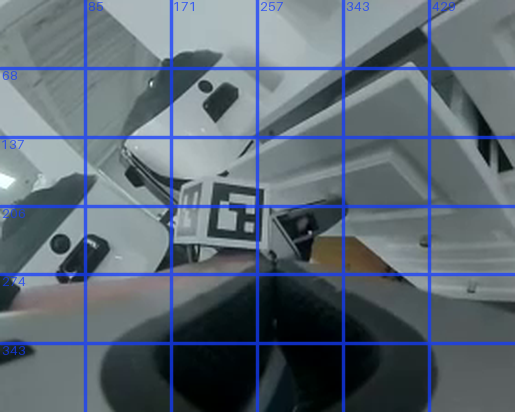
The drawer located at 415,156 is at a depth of 229 mm.
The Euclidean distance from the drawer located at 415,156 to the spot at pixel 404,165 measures 18 mm.
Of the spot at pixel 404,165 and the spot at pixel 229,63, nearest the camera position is the spot at pixel 404,165.
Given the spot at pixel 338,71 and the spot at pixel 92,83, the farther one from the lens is the spot at pixel 92,83.
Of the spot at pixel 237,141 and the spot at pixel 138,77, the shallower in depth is the spot at pixel 237,141.
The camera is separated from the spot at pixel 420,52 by 207 mm.
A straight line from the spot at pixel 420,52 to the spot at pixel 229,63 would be 900 mm long.
